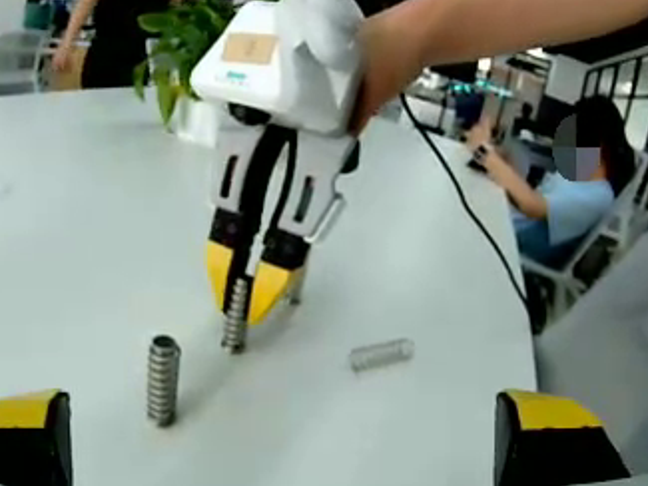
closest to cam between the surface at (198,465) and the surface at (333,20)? The surface at (333,20) sits closer.
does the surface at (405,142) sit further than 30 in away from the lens Yes
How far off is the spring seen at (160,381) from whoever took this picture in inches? It's roughly 7.5 in from the lens.
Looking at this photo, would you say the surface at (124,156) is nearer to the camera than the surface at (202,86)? No
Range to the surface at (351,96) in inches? I'd say 8.6 in.
